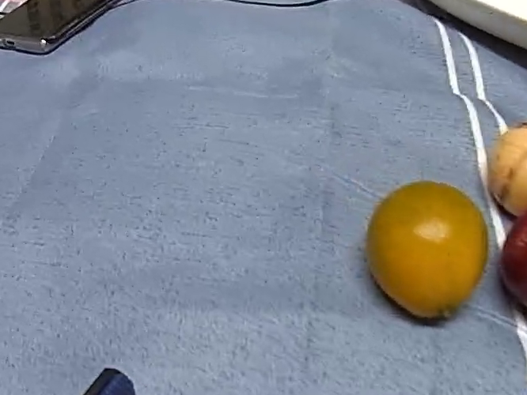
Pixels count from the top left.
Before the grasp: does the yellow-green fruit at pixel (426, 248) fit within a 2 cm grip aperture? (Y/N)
N

